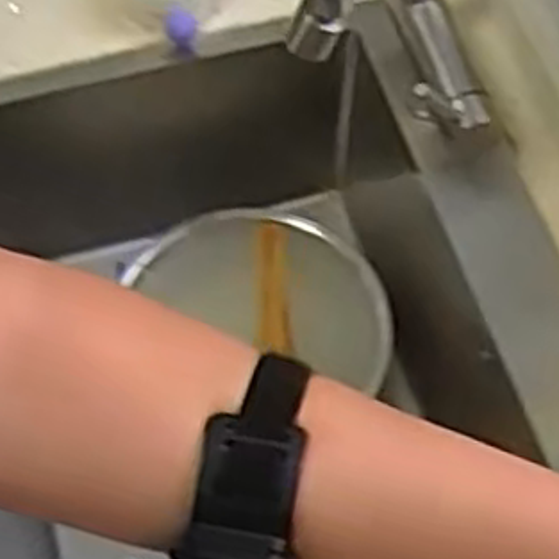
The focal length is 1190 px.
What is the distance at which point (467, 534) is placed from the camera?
1.348 ft

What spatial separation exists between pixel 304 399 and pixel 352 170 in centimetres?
68.8

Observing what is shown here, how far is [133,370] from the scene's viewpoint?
41.6 cm

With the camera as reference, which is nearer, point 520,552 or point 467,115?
point 520,552

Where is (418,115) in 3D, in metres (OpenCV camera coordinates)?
(0.108, -0.127, 0.920)

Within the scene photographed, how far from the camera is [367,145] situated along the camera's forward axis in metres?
1.076

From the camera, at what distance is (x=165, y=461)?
418 millimetres

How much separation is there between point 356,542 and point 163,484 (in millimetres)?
71

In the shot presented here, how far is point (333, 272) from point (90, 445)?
0.613 meters

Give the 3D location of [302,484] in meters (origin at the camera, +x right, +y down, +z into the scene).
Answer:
(0.008, 0.073, 0.419)

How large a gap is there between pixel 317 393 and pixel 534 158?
53.6 centimetres

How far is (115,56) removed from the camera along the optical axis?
95.1 cm

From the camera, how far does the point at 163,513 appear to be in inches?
16.66

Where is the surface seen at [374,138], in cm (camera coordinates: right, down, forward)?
(8.5, -12.6, 106.4)

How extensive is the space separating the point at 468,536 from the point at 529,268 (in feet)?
1.680

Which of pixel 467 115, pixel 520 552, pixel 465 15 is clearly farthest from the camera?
pixel 465 15

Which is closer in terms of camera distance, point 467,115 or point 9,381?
point 9,381

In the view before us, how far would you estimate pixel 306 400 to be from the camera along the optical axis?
1.405ft

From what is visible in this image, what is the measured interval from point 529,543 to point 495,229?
520 millimetres

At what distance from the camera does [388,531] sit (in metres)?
0.416

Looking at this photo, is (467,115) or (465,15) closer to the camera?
(467,115)

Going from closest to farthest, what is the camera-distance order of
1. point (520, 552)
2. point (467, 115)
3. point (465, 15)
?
point (520, 552)
point (467, 115)
point (465, 15)

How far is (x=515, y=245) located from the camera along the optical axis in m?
0.899
